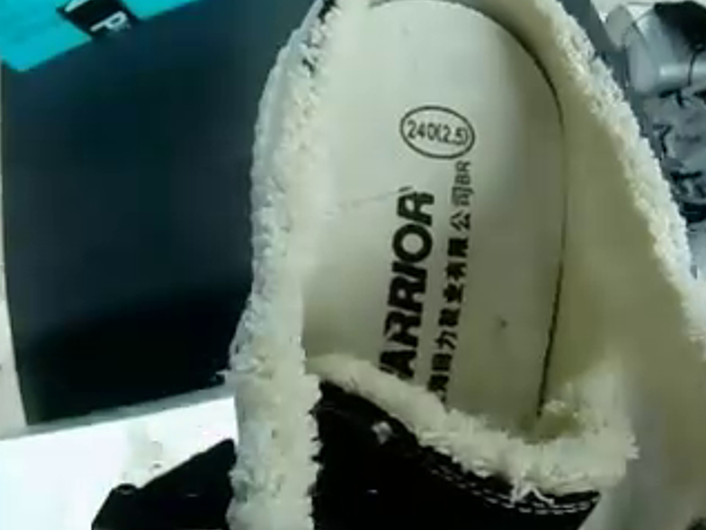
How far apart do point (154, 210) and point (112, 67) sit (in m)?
0.172

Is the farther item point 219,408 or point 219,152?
point 219,152

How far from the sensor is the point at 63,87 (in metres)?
0.408

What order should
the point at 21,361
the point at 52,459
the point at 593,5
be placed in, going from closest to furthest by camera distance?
the point at 52,459
the point at 21,361
the point at 593,5

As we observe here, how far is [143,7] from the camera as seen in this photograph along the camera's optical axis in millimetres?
396

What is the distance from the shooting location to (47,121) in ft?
1.319

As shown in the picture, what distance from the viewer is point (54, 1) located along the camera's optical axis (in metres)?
0.330

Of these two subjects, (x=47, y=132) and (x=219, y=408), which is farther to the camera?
(x=47, y=132)

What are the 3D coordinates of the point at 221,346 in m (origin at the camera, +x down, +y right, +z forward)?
(0.068, -0.108, 0.377)

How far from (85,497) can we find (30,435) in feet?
0.179

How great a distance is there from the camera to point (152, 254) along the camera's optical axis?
15.25 inches

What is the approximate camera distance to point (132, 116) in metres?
0.404

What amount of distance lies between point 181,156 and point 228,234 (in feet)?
0.288

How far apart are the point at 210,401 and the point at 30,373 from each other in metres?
0.268

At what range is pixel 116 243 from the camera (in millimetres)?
388

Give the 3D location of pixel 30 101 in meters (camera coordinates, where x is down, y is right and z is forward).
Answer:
(-0.188, -0.343, 0.405)

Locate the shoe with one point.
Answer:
(479, 401)

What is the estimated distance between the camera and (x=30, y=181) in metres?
0.393
